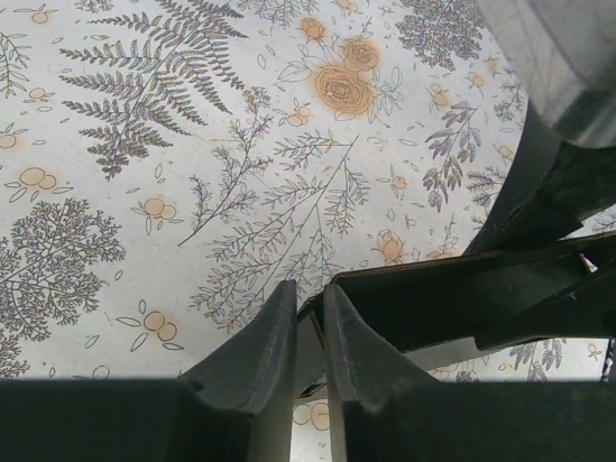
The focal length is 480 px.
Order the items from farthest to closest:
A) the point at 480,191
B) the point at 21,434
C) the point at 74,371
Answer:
the point at 480,191 > the point at 74,371 > the point at 21,434

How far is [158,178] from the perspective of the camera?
26.0 centimetres

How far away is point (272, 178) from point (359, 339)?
0.193m

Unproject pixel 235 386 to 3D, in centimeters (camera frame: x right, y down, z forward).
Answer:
(-1.1, 2.4, 7.3)

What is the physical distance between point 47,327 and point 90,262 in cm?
3.4

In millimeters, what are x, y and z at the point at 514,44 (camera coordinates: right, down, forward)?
(28, -25, 65)

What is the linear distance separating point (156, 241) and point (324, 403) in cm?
11.6

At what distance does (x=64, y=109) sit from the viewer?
262 millimetres

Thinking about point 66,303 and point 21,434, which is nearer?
point 21,434

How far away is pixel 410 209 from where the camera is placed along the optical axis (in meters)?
0.301

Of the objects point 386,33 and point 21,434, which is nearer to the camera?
point 21,434

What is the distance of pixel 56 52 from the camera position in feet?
0.907

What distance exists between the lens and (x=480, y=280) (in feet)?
0.609

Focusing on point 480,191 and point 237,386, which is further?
point 480,191

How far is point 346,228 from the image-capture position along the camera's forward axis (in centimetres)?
28.1

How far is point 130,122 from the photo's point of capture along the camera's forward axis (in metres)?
0.270

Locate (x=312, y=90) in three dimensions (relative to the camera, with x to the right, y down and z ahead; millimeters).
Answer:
(3, -93, 321)

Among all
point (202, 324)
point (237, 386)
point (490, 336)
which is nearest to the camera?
point (237, 386)

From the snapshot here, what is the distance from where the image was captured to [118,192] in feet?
0.821

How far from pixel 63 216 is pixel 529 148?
0.685 ft

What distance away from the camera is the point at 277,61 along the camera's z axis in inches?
12.71

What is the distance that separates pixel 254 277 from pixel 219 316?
2.8cm

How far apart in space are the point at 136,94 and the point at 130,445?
278 millimetres
